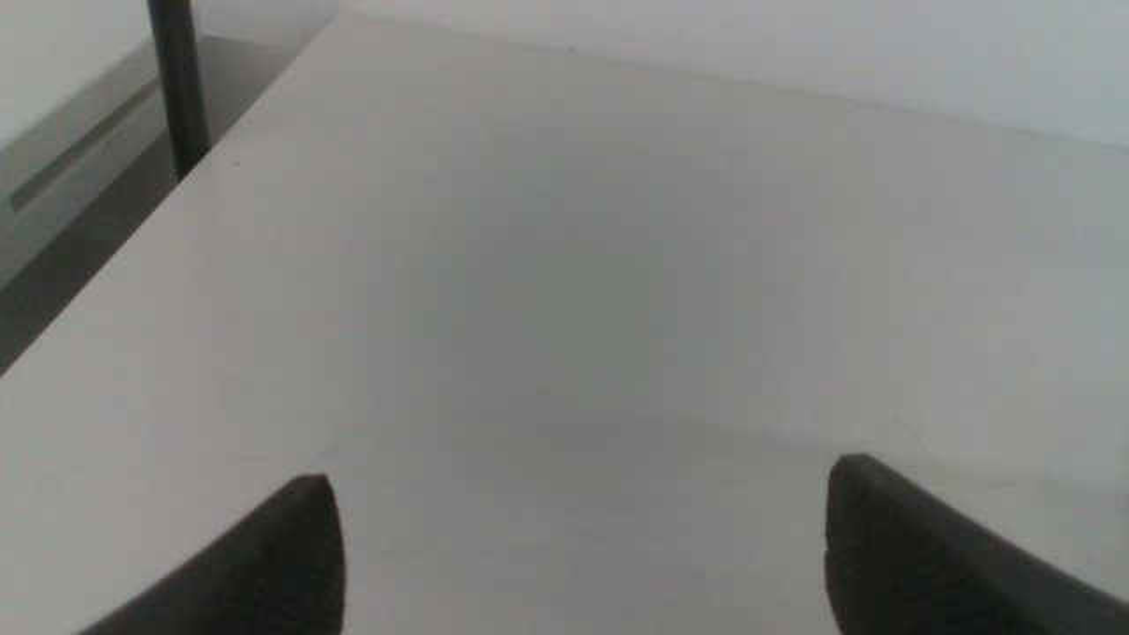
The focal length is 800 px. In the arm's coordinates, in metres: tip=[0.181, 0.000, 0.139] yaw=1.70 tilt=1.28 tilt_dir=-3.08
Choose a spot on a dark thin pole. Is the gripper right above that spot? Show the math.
Dark thin pole: pixel (173, 25)
Where the gripper would land: below the image
Error right in the image ~ -0.176 m
Error up in the image ~ 0.307 m
Image right, in the arm's axes = (cos(yaw), sin(yaw)) = (cos(1.70), sin(1.70)) = (-0.129, 0.992)
Image up, in the arm's axes = (-sin(yaw), cos(yaw)) = (-0.992, -0.129)
Move = error right * image right + error up * image up = -0.176 * (-0.129, 0.992) + 0.307 * (-0.992, -0.129) = (-0.282, -0.214) m
New position = tip + move = (0.181, 0.000) + (-0.282, -0.214) = (-0.101, -0.214) m
Distance to move = sqrt((-0.282)**2 + (-0.214)**2) = 0.354 m
Lined up (within 0.02 m)? 0.354 >= 0.02, so no
